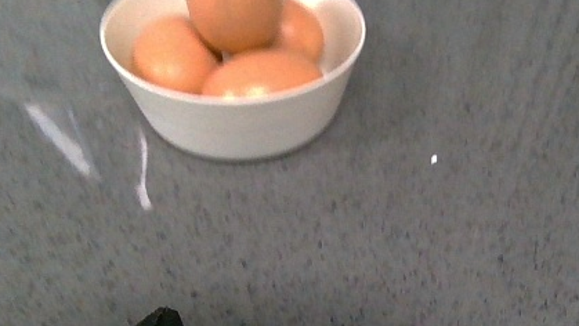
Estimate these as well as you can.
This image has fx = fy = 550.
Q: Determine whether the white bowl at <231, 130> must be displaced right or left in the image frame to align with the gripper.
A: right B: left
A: A
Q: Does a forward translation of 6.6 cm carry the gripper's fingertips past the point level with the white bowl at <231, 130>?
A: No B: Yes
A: A
